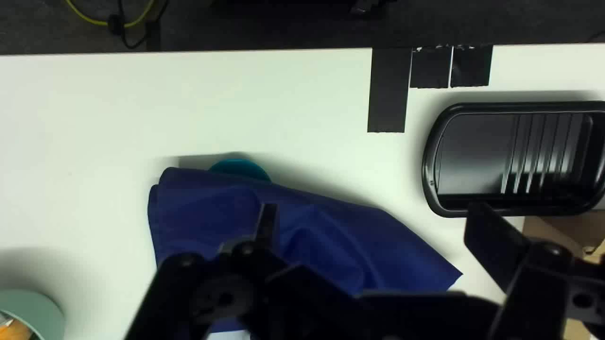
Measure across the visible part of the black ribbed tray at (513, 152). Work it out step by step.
Physical size ≈ 15.4 cm
Edge pixels: (513, 103), (514, 215)
Size in the image = √((514 − 513)² + (215 − 103)²) = 112 px
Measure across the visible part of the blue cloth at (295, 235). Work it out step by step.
Physical size ≈ 41.7 cm
Edge pixels: (147, 211), (446, 260)
Size in the image = √((446 − 147)² + (260 − 211)²) = 303 px
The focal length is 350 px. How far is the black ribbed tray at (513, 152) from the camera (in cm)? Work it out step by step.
Depth = focal length × physical size ÷ size in the image = 350 × 15.4 ÷ 112 = 48.1 cm
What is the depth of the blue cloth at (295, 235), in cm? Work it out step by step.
Depth = focal length × physical size ÷ size in the image = 350 × 41.7 ÷ 303 = 48.2 cm
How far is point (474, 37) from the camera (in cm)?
117.6
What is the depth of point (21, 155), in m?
0.470
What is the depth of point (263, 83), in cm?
44.6
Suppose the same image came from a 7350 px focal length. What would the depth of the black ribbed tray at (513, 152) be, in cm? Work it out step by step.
Depth = focal length × physical size ÷ size in the image = 7350 × 15.4 ÷ 112 = 1010.6 cm
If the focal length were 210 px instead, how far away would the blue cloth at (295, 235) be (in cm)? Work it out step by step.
Depth = focal length × physical size ÷ size in the image = 210 × 41.7 ÷ 303 = 28.9 cm
